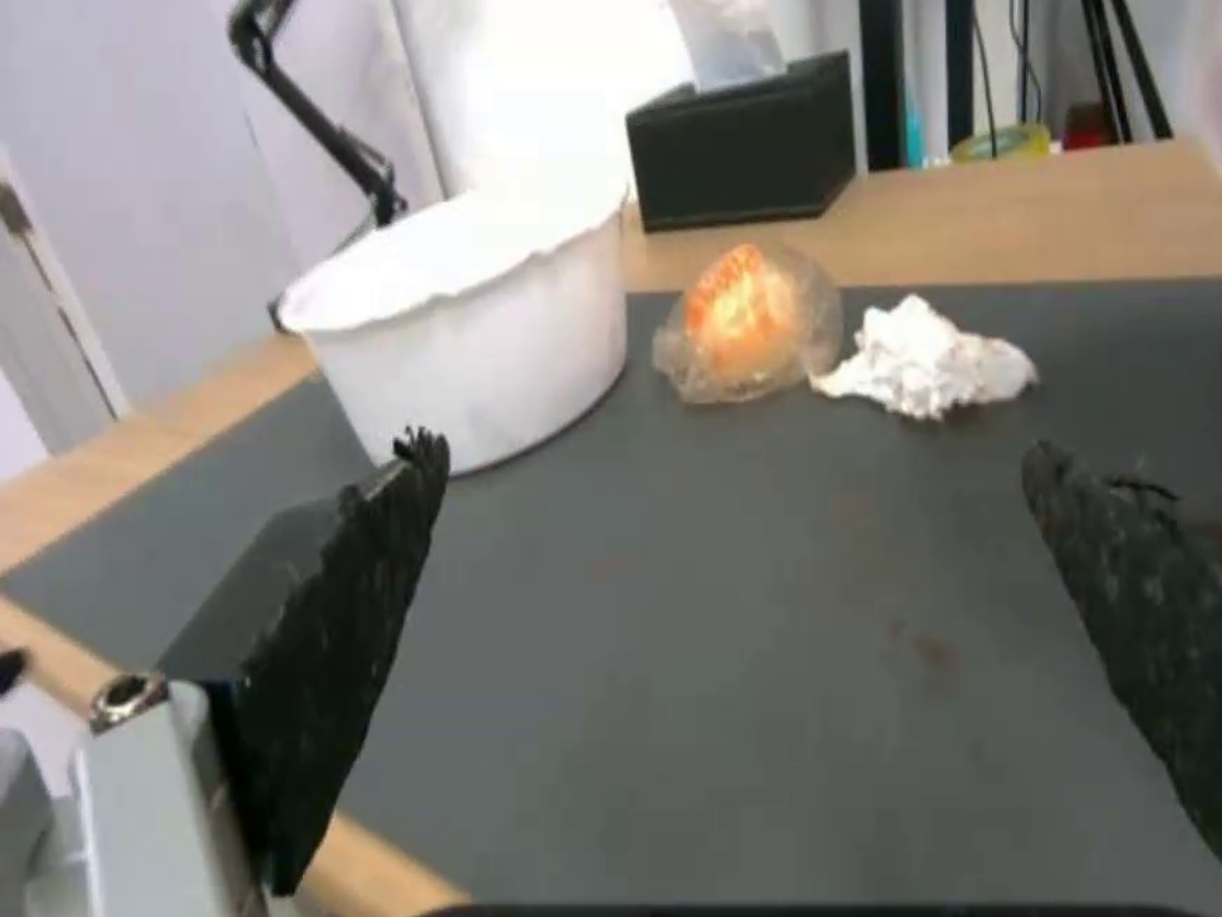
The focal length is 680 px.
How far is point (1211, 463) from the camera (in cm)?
27.6
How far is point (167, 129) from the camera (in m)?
1.030
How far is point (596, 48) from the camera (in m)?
0.838
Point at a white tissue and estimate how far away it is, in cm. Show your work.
Location: (918, 363)
Edge pixels: (857, 342), (1029, 385)
Size in the image = √((1029 − 857)² + (385 − 342)²) = 177 px
Real size ≈ 8.8 cm
Depth = focal length × real size ÷ size in the image = 680 × 8.8 ÷ 177 = 33.8 cm
